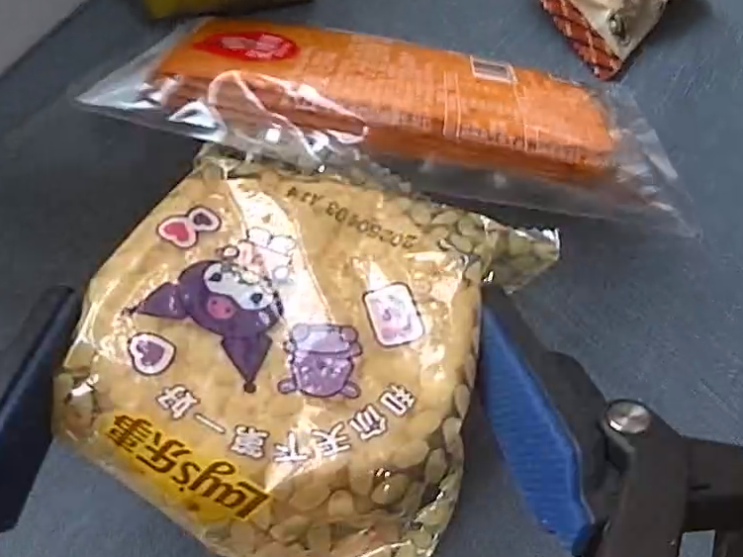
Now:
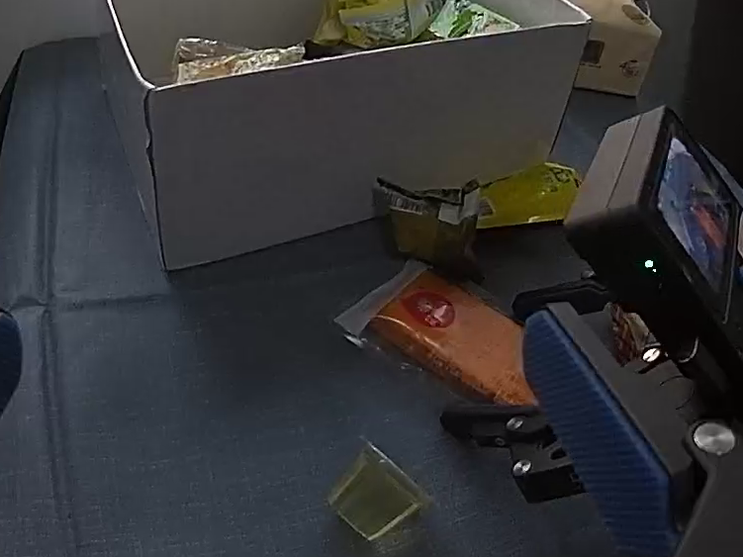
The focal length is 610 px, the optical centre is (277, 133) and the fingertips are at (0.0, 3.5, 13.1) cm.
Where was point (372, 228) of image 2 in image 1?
[104, 4]
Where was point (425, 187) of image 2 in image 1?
out of view
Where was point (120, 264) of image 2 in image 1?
out of view
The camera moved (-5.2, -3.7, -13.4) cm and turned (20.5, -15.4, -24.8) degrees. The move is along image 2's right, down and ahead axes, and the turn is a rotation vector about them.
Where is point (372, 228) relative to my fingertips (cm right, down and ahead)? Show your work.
Same point in image 1: (104, 4)
Lens distortion: small
Corrected for the turn = (104, 4) rotated by (-20.5, 15.4, 24.8) degrees = (291, 197)
Disparity in x = 291 - 372 = -81 px
Pixels from centre = 291 - 277 = 14 px
Depth = (focal length * move right - pixels from centre * move ahead) / disparity = (610 * (-5.2) - 14 * (-13.4)) / (-81) = (-3172 - (-187.6)) / (-81) = -2984.4 / (-81) = 36.8 cm
Right of the camera = (x - centre x) * depth / focal length = (372 - 277) * 36.8 / 610 = 5.7 cm
Down from the camera = (y - centre y) * depth / focal length = (228 - 133) * 36.8 / 610 = 5.7 cm
From the fingertips = (right, down, depth) - fingertips = (5.7, 5.7, 36.8) - (0.0, 3.5, 13.1) = (5.7, 2.2, 23.7) cm
If I closed now, would that point be between the fingertips? no
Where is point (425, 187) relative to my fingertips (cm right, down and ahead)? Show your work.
Same point in image 1: out of view, so can't triangulate
Depth ~ 38.0 cm
Right of the camera ~ 9.5 cm
Down from the camera ~ 3.4 cm
From the fingertips = (right, down, depth) - fingertips = (9.5, 3.4, 38.0) - (0.0, 3.5, 13.1) = (9.5, -0.1, 24.9) cm
If I closed now, would that point be between the fingertips? no
